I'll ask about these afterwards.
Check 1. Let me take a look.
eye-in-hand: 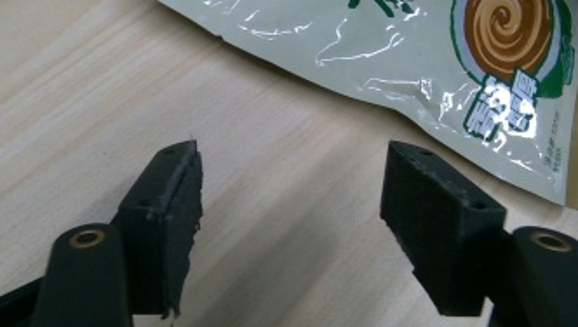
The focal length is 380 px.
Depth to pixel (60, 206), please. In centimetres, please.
11.6
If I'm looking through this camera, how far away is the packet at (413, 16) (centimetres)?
15.2
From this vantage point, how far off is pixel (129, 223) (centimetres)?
6.6
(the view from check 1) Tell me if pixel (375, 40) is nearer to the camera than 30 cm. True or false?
true
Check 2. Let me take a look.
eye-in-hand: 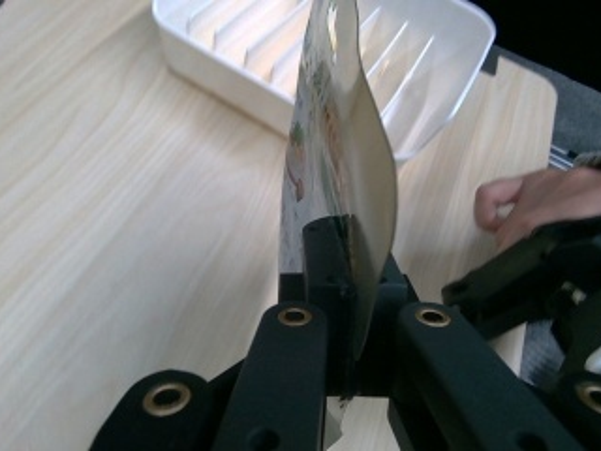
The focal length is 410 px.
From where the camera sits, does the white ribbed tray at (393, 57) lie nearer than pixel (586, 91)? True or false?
true
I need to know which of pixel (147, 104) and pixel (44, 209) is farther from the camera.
pixel (147, 104)
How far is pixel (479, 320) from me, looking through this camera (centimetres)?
20.0
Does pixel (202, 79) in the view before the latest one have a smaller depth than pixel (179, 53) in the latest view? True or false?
true
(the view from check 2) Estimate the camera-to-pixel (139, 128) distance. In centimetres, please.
31.2
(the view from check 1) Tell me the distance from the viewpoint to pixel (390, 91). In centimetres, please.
14.8
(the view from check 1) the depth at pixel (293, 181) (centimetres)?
13.3
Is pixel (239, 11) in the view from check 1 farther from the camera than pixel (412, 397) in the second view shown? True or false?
true
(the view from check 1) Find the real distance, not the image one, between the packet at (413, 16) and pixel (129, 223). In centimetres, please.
13.5
